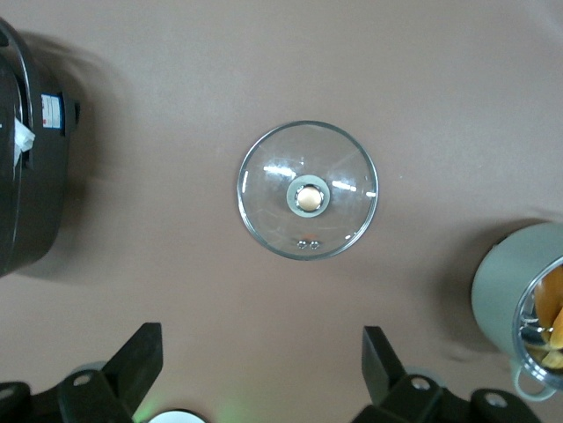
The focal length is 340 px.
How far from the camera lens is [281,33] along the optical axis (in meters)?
0.542

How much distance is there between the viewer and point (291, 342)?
644 millimetres

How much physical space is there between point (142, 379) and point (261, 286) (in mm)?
498

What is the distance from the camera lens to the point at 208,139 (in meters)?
0.576

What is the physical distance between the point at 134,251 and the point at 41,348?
0.279m

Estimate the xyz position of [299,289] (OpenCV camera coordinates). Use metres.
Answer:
(0.028, 0.135, 0.624)

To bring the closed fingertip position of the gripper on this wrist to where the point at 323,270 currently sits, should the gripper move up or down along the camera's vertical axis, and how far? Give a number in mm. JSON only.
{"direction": "down", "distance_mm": 38}

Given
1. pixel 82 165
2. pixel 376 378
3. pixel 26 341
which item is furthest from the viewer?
pixel 26 341

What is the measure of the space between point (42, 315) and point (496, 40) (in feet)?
3.058

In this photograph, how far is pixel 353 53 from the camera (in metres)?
0.547

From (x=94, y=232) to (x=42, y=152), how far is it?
182 mm

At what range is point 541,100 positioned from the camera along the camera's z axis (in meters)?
0.556

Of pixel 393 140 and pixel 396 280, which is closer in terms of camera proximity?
pixel 393 140

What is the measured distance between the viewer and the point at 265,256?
0.614 metres

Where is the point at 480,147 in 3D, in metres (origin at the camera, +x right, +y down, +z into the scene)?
(0.332, -0.114, 0.572)

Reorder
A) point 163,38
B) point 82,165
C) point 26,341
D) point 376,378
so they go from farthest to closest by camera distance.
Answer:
point 26,341, point 82,165, point 163,38, point 376,378

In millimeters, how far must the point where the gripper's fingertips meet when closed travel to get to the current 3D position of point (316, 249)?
449

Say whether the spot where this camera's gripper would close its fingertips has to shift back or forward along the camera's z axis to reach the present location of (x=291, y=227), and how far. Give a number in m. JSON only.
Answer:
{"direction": "forward", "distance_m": 0.438}

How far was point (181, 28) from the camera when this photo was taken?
1.782 ft

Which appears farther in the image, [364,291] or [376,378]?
[364,291]

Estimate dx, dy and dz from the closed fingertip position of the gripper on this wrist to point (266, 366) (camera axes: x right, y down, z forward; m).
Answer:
(-0.025, 0.228, 0.490)

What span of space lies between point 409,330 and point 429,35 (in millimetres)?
510

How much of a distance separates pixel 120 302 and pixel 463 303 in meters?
0.635

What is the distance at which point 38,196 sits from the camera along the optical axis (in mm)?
487

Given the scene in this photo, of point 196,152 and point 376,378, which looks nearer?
point 376,378

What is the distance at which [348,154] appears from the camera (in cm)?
57.7

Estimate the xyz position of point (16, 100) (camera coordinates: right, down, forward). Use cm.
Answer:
(-33.9, -14.6, 42.8)
